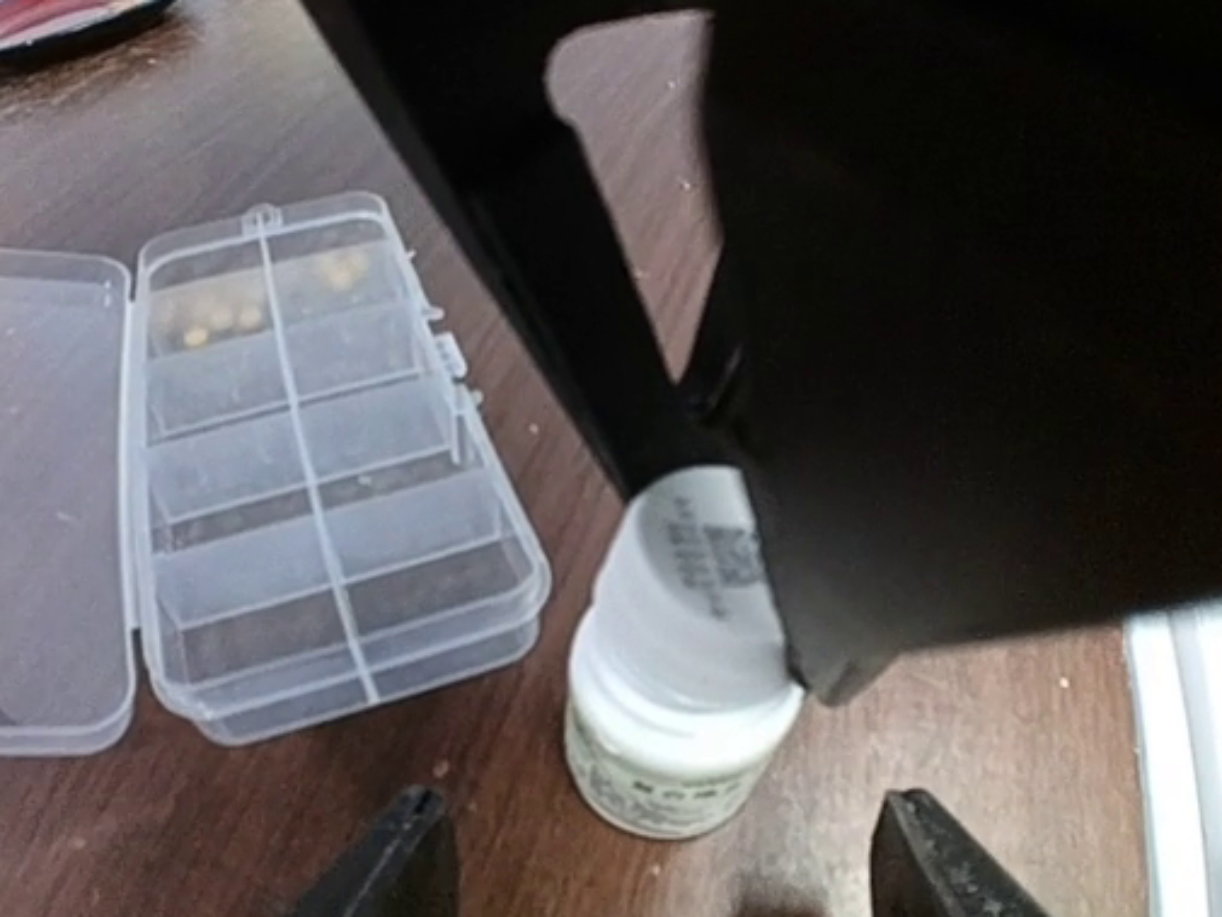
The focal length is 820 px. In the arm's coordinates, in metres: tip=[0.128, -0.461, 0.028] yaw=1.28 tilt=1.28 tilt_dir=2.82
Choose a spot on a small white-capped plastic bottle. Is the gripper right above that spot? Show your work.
Small white-capped plastic bottle: at (683, 698)
Going straight down, the gripper lands at: (668, 823)
Error right in the picture ≈ -0.001 m
Error up in the picture ≈ 0.006 m
Picture right, in the arm's axes = (cos(yaw), sin(yaw)) = (cos(1.28), sin(1.28)) = (0.287, 0.958)
Picture up, in the arm's axes = (-sin(yaw), cos(yaw)) = (-0.958, 0.287)
Move = error right × picture right + error up × picture up = -0.001 × (0.287, 0.958) + 0.006 × (-0.958, 0.287) = (-0.006, 0.001) m
Goal = tip + move = (0.128, -0.461) + (-0.006, 0.001) = (0.122, -0.460) m
Length of the move = √((-0.006)² + 0.001²) = 0.006 m
Lined up (within 0.02 m)? 0.006 < 0.02, so yes
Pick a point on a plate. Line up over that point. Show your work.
Plate: at (71, 32)
Going straight down, the gripper lands at: (668, 823)
Error right in the picture ≈ -0.291 m
Error up in the picture ≈ 0.301 m
Picture right, in the arm's axes = (cos(yaw), sin(yaw)) = (cos(1.28), sin(1.28)) = (0.287, 0.958)
Picture up, in the arm's axes = (-sin(yaw), cos(yaw)) = (-0.958, 0.287)
Move = error right × picture right + error up × picture up = -0.291 × (0.287, 0.958) + 0.301 × (-0.958, 0.287) = (-0.372, -0.192) m
Goal = tip + move = (0.128, -0.461) + (-0.372, -0.192) = (-0.244, -0.653) m
Length of the move = √((-0.372)² + (-0.192)²) = 0.419 m
Lined up to begin with (within 0.02 m)? 0.419 ≥ 0.02, so no
